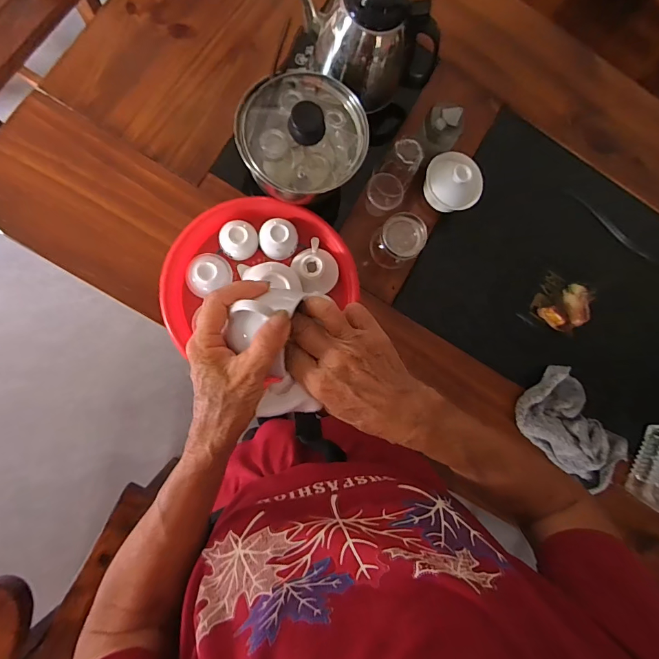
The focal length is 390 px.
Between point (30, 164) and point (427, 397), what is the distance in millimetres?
582

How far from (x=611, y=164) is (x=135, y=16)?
0.802 m

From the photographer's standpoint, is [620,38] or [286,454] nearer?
[286,454]

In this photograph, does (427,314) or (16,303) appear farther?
(16,303)

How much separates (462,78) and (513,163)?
0.532 ft

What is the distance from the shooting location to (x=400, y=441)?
0.993ft

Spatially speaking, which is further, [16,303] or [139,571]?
[16,303]

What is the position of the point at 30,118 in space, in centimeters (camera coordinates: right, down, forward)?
(-39.9, -28.1, 52.2)

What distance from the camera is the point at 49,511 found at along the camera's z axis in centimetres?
112.8

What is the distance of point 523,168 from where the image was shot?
2.251ft

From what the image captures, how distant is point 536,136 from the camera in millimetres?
681

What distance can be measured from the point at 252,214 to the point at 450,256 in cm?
31.0

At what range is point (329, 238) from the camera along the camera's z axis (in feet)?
1.792

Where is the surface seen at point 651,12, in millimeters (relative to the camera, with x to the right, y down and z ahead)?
(865, -851, 1050)

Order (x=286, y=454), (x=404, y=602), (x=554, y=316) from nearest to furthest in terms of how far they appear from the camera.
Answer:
(x=404, y=602)
(x=286, y=454)
(x=554, y=316)

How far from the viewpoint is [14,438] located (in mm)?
1134

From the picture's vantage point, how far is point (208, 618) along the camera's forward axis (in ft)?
0.851

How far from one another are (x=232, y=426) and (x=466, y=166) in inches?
18.49

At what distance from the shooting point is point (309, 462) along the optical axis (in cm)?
41.6

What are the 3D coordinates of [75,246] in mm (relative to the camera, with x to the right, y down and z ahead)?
(-338, -110, 521)

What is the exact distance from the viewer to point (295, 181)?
548 mm

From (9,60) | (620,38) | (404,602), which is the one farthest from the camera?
(620,38)

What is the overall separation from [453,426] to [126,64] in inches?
25.21
